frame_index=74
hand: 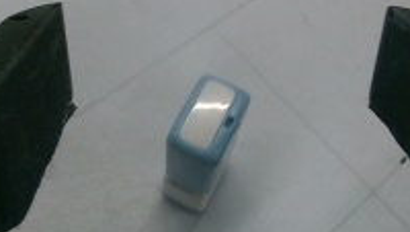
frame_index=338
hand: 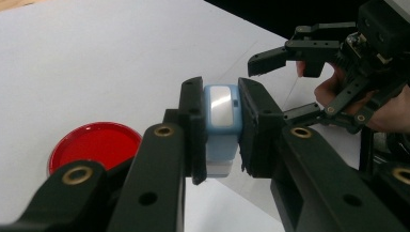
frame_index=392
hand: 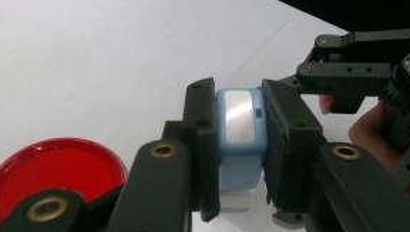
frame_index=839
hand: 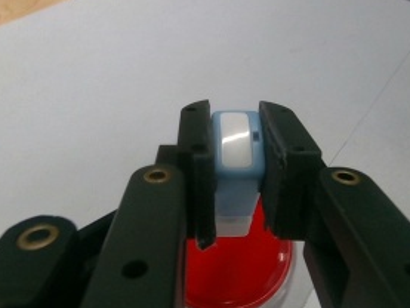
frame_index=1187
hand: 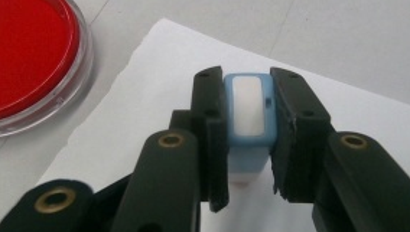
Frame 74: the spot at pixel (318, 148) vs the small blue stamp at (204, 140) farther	The spot at pixel (318, 148).
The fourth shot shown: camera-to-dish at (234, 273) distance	155 millimeters.
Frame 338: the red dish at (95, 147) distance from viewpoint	198 millimeters.
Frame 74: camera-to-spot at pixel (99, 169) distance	162 millimeters.
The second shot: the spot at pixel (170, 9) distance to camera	428 millimeters.
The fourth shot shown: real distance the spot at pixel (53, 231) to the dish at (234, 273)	112 millimeters.
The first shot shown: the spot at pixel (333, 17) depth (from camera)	195 millimeters.
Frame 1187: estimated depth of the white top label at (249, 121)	99 millimeters.
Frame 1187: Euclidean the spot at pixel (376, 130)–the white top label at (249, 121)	71 millimeters.
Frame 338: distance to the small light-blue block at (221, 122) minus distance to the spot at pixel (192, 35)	-284 millimeters.
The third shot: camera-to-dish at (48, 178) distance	185 millimeters.
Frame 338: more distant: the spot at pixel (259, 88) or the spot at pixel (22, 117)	The spot at pixel (22, 117).
